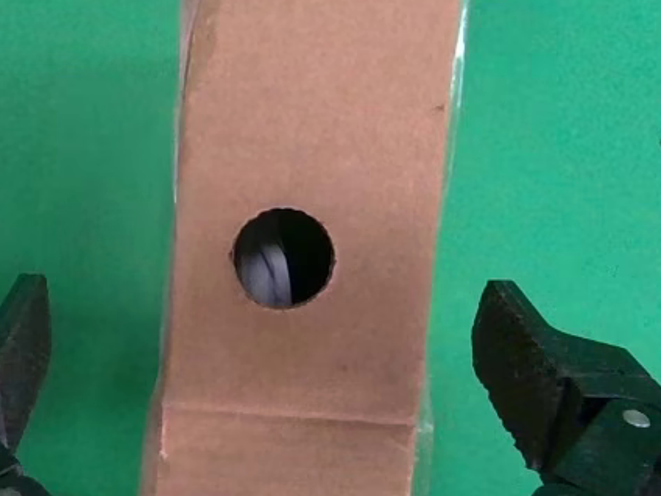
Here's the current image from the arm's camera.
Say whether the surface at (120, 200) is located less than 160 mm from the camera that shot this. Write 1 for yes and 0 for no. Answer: 0
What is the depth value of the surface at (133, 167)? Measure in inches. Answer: 14.9 in
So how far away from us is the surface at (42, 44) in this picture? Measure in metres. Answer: 0.367 m
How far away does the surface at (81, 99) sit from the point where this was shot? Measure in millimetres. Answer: 372 mm
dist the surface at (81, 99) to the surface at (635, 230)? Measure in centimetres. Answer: 32.5 cm
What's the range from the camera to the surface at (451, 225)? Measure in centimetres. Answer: 40.5 cm
